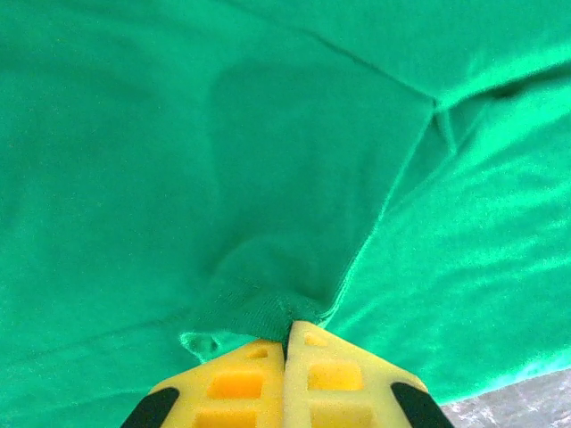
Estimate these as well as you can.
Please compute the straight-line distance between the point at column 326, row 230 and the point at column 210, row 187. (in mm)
41 mm
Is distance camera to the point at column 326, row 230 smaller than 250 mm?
Yes
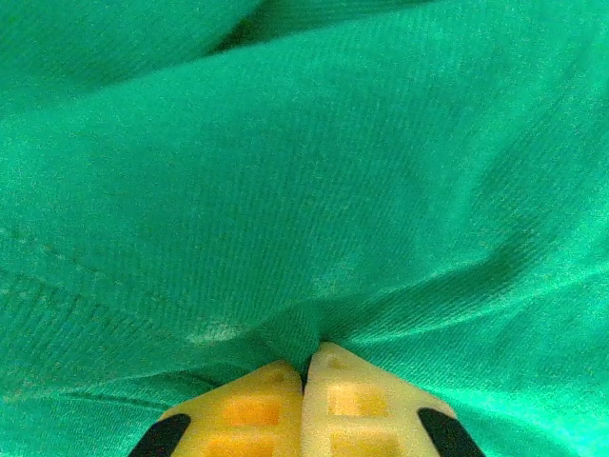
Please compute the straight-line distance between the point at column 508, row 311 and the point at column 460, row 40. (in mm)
67 mm
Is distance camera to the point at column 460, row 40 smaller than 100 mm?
Yes
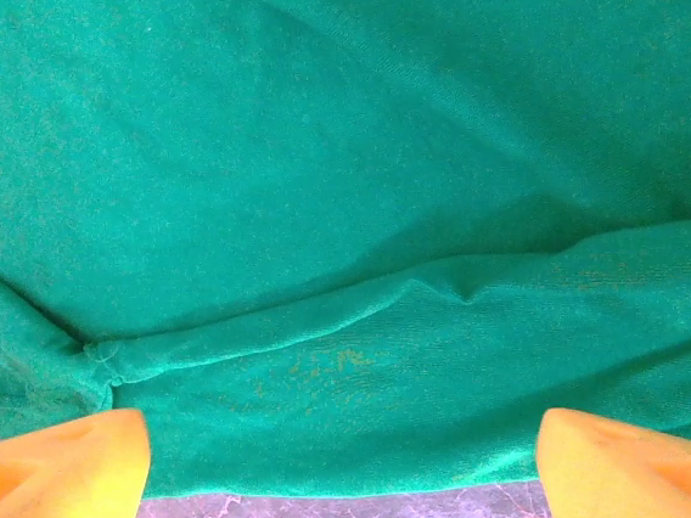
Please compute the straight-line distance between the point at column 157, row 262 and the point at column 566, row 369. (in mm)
174 mm
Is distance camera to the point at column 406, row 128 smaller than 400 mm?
Yes
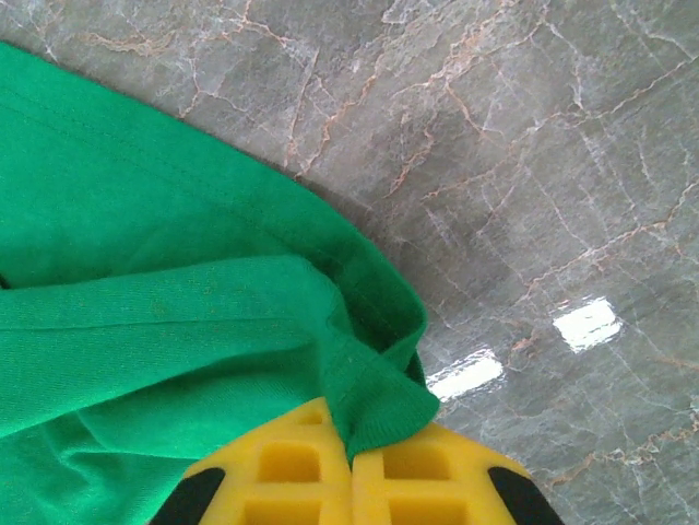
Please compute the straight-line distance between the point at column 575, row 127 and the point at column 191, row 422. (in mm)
151 mm
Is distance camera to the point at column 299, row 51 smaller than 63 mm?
No
